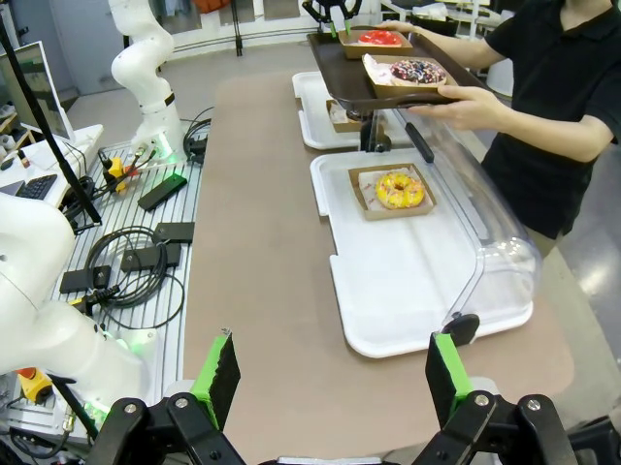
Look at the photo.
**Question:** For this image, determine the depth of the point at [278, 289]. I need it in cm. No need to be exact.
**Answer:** 55 cm

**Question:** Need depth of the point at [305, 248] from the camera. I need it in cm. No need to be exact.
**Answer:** 61 cm

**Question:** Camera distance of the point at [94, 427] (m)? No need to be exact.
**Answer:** 0.47 m

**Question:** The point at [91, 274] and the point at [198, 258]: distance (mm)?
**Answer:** 369 mm

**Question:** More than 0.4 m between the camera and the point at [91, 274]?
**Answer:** yes

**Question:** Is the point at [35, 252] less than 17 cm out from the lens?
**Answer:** no

